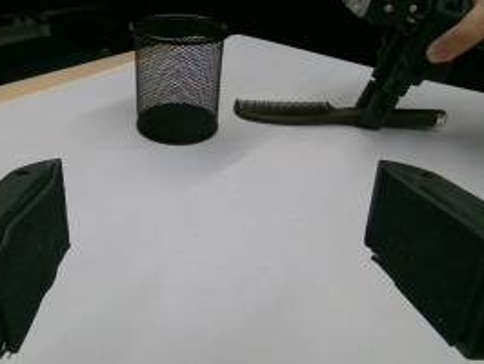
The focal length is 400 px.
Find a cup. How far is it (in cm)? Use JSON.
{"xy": [179, 102], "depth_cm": 35.4}
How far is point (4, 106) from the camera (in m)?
0.434
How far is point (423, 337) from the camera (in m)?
0.215
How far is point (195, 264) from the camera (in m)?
0.254
